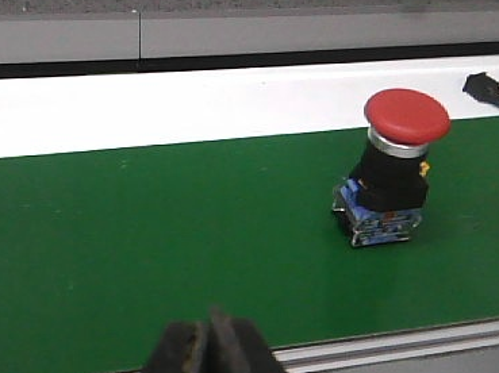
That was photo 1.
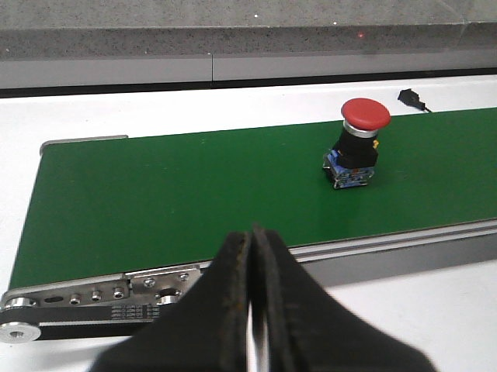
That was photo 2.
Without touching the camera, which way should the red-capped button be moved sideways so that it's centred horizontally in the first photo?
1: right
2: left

2

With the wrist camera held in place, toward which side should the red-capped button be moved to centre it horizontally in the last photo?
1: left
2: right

1

